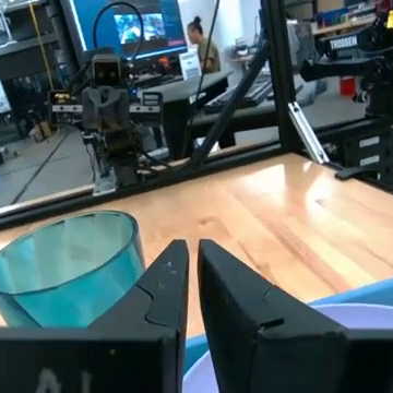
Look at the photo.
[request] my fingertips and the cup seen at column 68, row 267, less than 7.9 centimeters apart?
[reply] nope
